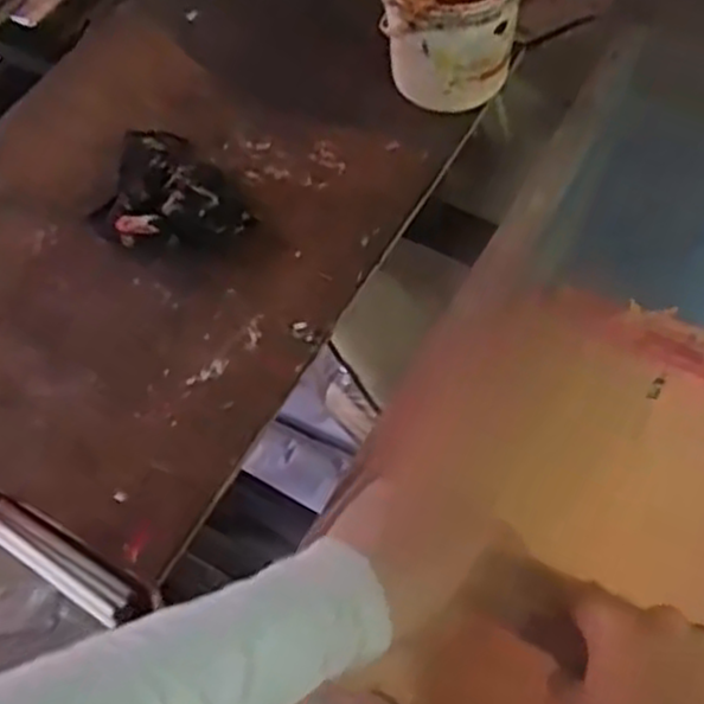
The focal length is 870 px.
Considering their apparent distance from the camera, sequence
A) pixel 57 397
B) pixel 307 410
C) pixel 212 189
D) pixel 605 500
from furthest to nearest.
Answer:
1. pixel 307 410
2. pixel 212 189
3. pixel 57 397
4. pixel 605 500

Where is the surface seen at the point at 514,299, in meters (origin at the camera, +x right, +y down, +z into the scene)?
(0.129, -0.042, 0.681)

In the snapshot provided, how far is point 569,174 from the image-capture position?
734 millimetres

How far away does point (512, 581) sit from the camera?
49.5cm

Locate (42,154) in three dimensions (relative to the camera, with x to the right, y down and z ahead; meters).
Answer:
(-0.291, -0.186, 0.818)

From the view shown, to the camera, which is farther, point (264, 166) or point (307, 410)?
point (307, 410)

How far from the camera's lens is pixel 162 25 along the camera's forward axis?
883 millimetres

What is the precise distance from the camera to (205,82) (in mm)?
840

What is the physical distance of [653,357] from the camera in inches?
26.23

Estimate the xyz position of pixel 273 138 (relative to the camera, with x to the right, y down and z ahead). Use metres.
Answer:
(-0.073, -0.200, 0.805)

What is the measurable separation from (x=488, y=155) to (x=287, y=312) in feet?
3.065

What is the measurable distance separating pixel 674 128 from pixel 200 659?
0.598 meters

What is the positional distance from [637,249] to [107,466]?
0.454m

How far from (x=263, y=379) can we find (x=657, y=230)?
347 mm

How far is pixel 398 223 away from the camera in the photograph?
29.45 inches

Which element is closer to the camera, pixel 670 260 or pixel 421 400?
pixel 421 400

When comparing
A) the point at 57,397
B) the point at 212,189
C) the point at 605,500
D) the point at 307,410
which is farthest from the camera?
the point at 307,410

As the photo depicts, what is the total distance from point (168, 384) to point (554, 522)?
1.011ft

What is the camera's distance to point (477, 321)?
2.197ft

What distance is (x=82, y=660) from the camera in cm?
39.3

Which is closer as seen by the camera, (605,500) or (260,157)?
(605,500)

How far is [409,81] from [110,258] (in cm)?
31.0

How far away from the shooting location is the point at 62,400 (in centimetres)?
67.8
